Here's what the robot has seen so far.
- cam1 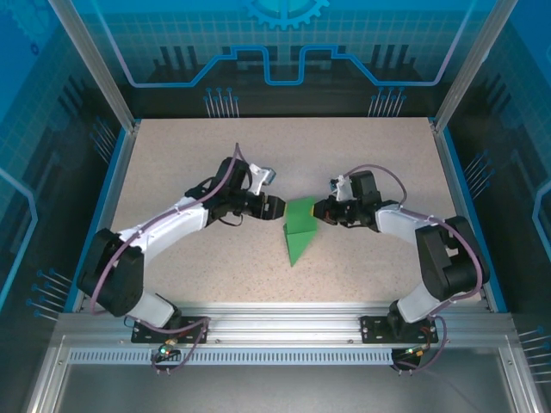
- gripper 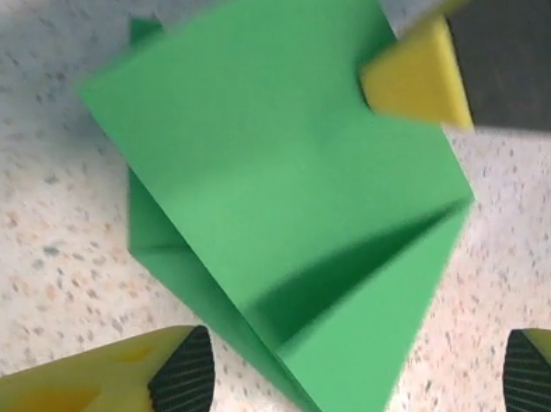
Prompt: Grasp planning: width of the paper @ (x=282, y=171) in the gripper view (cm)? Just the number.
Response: 12.4

